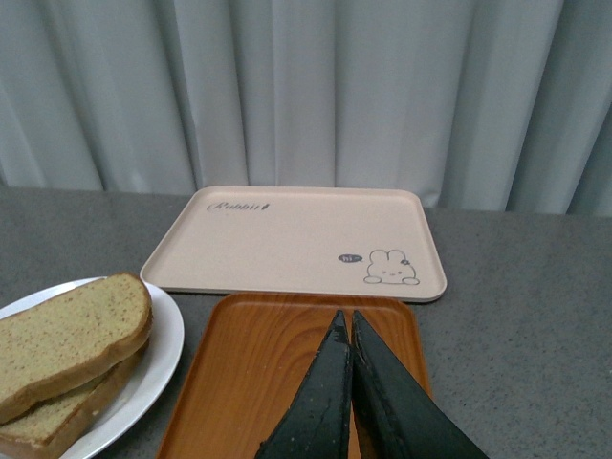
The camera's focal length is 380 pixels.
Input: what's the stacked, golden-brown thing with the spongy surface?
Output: slices of bread
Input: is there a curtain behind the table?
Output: yes, a light grey curtain hangs behind it.
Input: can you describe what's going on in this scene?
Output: a dark grey speckled tabletop holds a brown wood-grain tray, a pale tray with a bunny drawing behind it, and a white plate with bread on the left. a light grey curtain hangs in the background, and the dark gripper pokes in from the bottom.
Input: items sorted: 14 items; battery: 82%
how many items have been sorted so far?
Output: 14 items have been sorted so far.
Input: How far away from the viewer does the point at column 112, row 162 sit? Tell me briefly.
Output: 26.8 inches from the camera.
